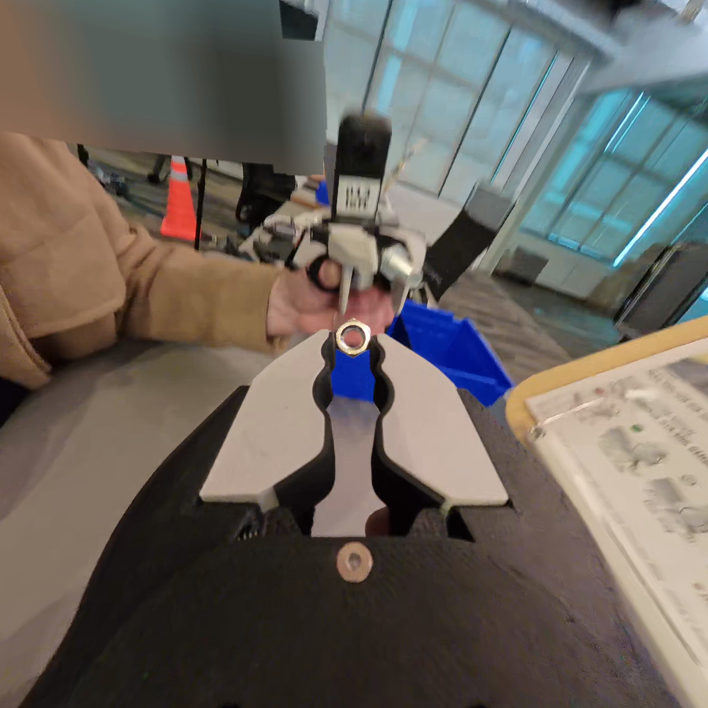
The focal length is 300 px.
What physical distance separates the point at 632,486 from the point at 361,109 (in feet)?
17.156

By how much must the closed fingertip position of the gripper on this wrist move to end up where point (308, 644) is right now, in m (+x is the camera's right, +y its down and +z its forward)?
(-0.007, 0.048, -0.103)

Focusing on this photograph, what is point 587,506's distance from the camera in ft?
0.625

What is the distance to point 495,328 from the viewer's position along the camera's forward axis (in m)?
3.188

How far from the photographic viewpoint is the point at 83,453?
11.27 inches

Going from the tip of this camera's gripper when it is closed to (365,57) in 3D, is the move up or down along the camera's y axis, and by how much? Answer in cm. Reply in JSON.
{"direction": "up", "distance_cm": 382.9}

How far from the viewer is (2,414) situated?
0.281m

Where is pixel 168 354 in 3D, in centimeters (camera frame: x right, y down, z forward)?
(-26.2, 0.0, 41.9)

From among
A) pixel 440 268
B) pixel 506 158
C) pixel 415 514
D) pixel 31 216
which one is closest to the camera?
pixel 415 514

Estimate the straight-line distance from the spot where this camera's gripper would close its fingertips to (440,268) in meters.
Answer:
1.316

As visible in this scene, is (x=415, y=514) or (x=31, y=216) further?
(x=31, y=216)

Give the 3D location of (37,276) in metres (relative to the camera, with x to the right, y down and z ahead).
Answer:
(-0.246, -0.060, 0.230)

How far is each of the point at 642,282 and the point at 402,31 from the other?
4.639 meters

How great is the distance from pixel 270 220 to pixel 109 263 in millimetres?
1121

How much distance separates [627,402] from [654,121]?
6.734 m

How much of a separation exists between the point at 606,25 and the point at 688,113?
2110 millimetres

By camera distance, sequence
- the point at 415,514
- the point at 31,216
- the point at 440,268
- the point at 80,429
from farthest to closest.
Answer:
the point at 440,268 > the point at 80,429 > the point at 31,216 > the point at 415,514

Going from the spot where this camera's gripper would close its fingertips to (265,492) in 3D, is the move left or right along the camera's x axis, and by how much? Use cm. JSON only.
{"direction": "left", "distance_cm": 2.0}

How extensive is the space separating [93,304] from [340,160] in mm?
260

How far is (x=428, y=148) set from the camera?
14.674 feet

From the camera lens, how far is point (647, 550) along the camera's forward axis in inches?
6.92

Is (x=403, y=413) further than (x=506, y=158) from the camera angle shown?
No

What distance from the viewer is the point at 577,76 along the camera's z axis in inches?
147.87

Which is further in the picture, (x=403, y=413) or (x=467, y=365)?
(x=467, y=365)

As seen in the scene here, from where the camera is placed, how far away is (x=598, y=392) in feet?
0.849

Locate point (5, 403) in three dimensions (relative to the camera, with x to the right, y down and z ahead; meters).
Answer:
(-0.328, 0.047, 0.280)

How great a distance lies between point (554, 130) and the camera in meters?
4.037
